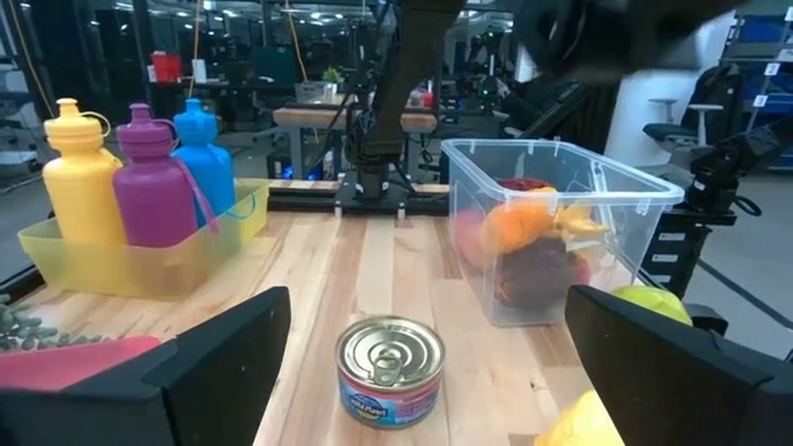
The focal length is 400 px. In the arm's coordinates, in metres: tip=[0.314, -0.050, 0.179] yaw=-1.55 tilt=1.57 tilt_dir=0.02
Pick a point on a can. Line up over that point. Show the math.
Can: pixel (389, 347)
Where the gripper would land: below the picture
Gap right in the picture ≈ -0.013 m
Gap up in the picture ≈ 0.166 m
Picture right, in the arm's axes = (cos(yaw), sin(yaw)) = (cos(-1.55), sin(-1.55)) = (0.021, -1.000)
Picture up, in the arm's axes = (-sin(yaw), cos(yaw)) = (1.000, 0.021)
Move = gap right × picture right + gap up × picture up = -0.013 × (0.021, -1.000) + 0.166 × (1.000, 0.021) = (0.166, 0.016) m
Target = tip + move = (0.314, -0.050) + (0.166, 0.016) = (0.480, -0.034) m
Length of the move = √(0.166² + 0.016²) = 0.167 m
Lined up already (within 0.02 m)? 0.167 ≥ 0.02, so no
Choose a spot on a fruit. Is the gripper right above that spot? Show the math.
Fruit: pixel (651, 297)
Where the gripper would land: below the picture
Gap right in the picture ≈ 0.211 m
Gap up in the picture ≈ 0.208 m
Picture right, in the arm's axes = (cos(yaw), sin(yaw)) = (cos(-1.55), sin(-1.55)) = (0.021, -1.000)
Picture up, in the arm's axes = (-sin(yaw), cos(yaw)) = (1.000, 0.021)
Move = gap right × picture right + gap up × picture up = 0.211 × (0.021, -1.000) + 0.208 × (1.000, 0.021) = (0.212, -0.207) m
Target = tip + move = (0.314, -0.050) + (0.212, -0.207) = (0.526, -0.257) m
Length of the move = √(0.212² + (-0.207)²) = 0.296 m
Lined up (within 0.02 m)? 0.296 ≥ 0.02, so no
